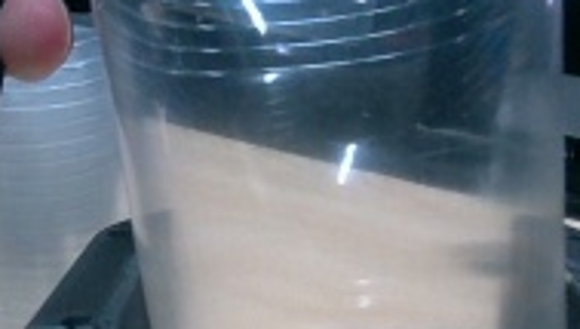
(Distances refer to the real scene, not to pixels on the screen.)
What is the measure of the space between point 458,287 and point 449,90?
0.02 metres

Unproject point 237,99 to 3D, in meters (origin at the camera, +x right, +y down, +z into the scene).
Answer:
(-0.006, -0.007, 0.072)

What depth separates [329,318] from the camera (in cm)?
7.4

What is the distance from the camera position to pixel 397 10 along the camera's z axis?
2.72 inches

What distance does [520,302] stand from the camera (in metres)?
0.08

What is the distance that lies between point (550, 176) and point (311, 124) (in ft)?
0.10

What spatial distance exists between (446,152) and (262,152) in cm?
2.0

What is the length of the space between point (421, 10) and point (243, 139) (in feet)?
0.07

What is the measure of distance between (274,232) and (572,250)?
0.05m

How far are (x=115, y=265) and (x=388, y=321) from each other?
0.125 feet

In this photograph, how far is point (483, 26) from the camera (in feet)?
0.24

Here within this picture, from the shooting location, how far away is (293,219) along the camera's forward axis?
0.240 feet

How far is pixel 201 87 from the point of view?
0.07m

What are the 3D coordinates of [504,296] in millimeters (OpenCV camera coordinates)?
(25, 15, 76)

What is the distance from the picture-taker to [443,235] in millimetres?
74

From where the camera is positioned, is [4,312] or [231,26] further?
[4,312]

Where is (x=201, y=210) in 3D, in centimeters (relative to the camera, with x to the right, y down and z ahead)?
(-1.0, 0.5, 7.6)

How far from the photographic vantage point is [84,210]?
18.4 centimetres

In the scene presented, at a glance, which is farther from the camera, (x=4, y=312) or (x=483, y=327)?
(x=4, y=312)

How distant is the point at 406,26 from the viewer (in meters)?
0.07

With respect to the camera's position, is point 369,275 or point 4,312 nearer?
point 369,275
